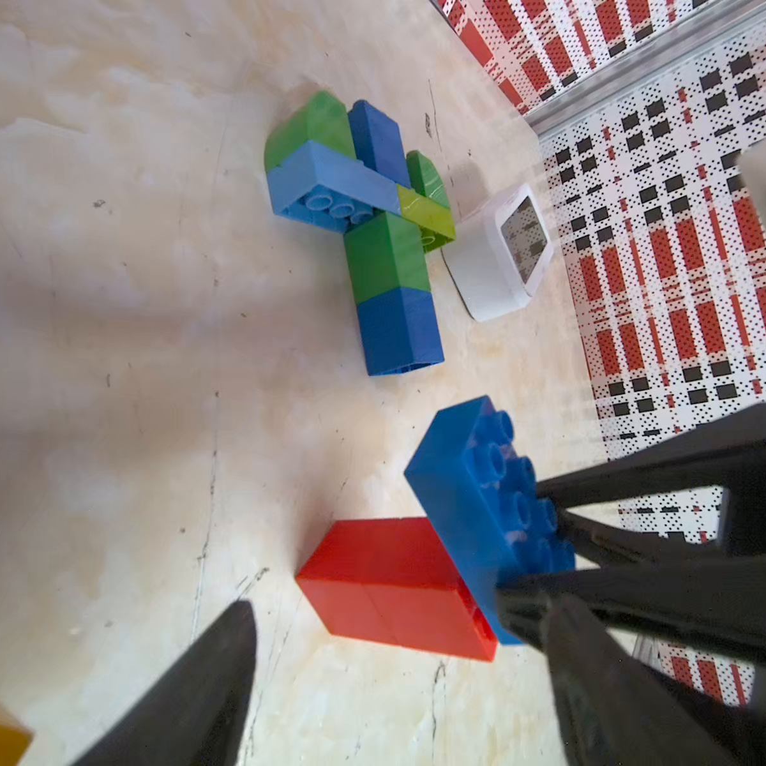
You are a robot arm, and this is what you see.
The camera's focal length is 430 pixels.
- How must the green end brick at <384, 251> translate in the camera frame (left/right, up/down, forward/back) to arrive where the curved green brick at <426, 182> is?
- Right 2.5 cm; up 5.3 cm; forward 4.4 cm.
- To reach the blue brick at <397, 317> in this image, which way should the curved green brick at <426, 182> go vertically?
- Down.
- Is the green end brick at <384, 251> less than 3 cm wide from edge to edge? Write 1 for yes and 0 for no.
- 0
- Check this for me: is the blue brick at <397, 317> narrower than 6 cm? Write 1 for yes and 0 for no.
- 1
